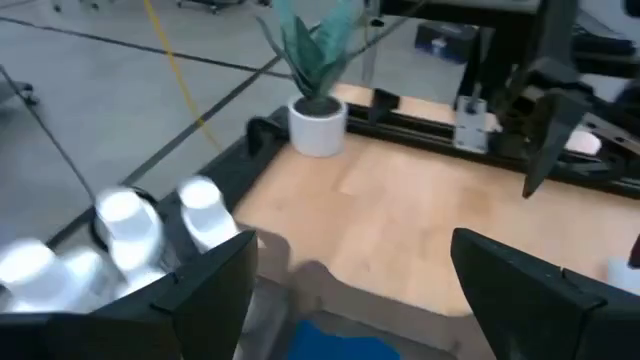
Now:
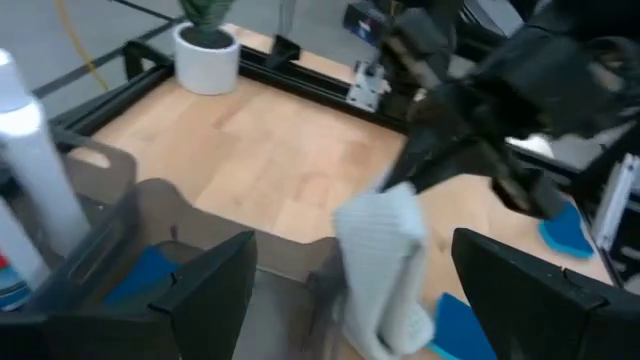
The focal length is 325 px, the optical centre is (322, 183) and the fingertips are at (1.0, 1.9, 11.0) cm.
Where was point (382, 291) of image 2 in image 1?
out of view
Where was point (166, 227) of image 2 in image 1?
[314, 299]
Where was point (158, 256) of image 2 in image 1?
[312, 328]
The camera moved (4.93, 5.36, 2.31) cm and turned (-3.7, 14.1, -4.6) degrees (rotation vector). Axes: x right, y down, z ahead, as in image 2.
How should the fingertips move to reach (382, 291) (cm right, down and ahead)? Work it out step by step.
Same point in image 1: out of view, so can't triangulate
Depth by eye ≈ 21.8 cm
Right of the camera = (x - centre x) · depth / focal length = (382 - 322) · 21.8 / 325 = 4.0 cm
Down from the camera = (y - centre y) · depth / focal length = (291 - 183) · 21.8 / 325 = 7.2 cm
From the fingertips = (right, down, depth) - fingertips = (4.0, 7.2, 21.8) - (1.0, 1.9, 11.0) = (3.0, 5.3, 10.8) cm
Between the fingers? no
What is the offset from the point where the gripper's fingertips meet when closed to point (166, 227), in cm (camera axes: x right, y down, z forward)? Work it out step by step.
Same point in image 1: (314, 299)
Lens distortion: small
With the camera's turn undone = (314, 299) rotated by (3.7, -14.1, 4.6) degrees = (224, 276)
Disparity in x = 224 - 166 = 58 px
Pixels from centre = 224 - 322 = -98 px
Depth = (focal length · move right - pixels from centre · move ahead) / disparity = (325 · 4.93 - (-98) · 2.31) / 58 = (1602.25 - (-226.38)) / 58 = 1828.63 / 58 = 31.5 cm
Right of the camera = (x - centre x) · depth / focal length = (166 - 322) · 31.5 / 325 = -15.1 cm
Down from the camera = (y - centre y) · depth / focal length = (227 - 183) · 31.5 / 325 = 4.3 cm
From the fingertips = (right, down, depth) - fingertips = (-15.1, 4.3, 31.5) - (1.0, 1.9, 11.0) = (-16.1, 2.4, 20.5) cm
Between the fingers? no
